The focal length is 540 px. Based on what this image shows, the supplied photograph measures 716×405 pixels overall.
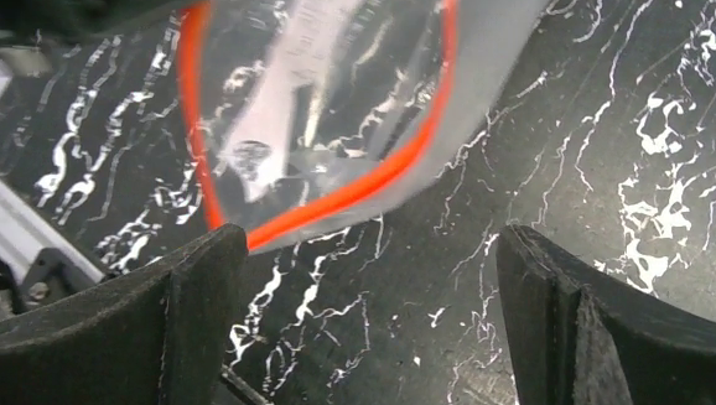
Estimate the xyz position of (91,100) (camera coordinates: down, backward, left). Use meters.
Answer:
(-0.099, -0.535, 0.258)

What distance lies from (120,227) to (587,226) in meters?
0.398

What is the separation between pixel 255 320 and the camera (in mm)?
444

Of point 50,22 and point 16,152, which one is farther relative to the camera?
point 16,152

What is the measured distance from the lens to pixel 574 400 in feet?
0.285

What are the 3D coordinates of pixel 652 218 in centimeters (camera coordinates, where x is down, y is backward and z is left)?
(1.1, -34.6, -19.8)

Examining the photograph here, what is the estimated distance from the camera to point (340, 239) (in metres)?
0.426

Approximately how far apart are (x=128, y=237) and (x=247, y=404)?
183 mm

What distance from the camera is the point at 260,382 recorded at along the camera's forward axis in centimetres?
43.7

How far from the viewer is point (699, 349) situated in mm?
51

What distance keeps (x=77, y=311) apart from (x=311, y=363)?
1.150ft

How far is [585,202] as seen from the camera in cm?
36.3

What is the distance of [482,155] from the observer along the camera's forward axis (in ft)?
1.287

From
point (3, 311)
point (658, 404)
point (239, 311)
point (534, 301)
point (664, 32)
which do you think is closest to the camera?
point (658, 404)

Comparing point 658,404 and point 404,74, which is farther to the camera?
point 404,74

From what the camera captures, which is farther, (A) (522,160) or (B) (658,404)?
(A) (522,160)

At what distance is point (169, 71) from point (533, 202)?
348 millimetres

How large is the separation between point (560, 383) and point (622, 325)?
0.024 m

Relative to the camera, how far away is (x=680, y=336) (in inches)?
2.60

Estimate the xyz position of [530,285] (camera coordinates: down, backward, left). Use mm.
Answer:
(17, -110, -36)

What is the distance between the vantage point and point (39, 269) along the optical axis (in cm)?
52.0

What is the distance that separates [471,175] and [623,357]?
13.07 inches

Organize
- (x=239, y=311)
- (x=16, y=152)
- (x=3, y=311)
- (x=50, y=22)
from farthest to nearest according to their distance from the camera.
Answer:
(x=16, y=152) > (x=239, y=311) > (x=3, y=311) > (x=50, y=22)
